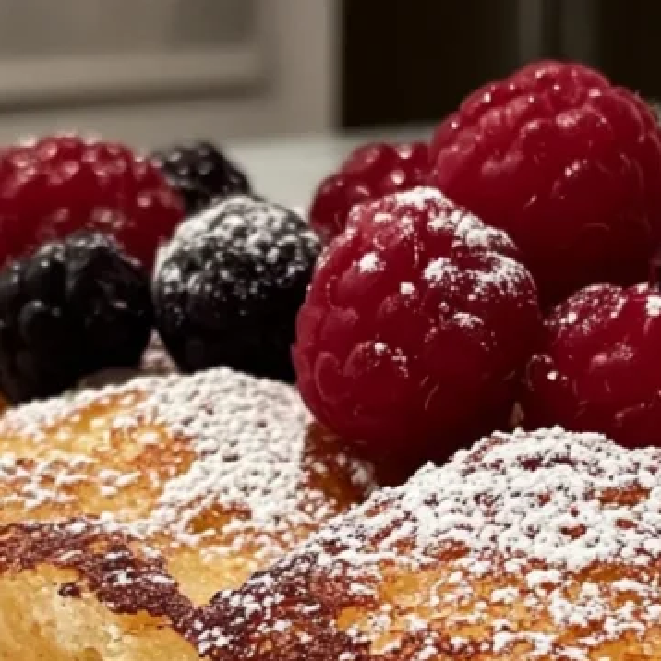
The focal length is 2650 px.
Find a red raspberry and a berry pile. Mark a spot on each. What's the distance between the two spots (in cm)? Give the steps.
Red raspberry: at (416, 327), depth: about 21.5 cm
Berry pile: at (379, 270), depth: about 21.6 cm
Difference in the image plane: about 0.6 cm
Depth difference = 21.6 - 21.5 = 0.1 cm
Distance = sqrt(difference in the image plane^2 + depth difference^2) = sqrt(0.6^2 + 0.1^2) = 0.6 cm
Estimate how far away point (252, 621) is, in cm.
19.8
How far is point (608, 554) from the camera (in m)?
0.198
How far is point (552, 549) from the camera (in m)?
0.199
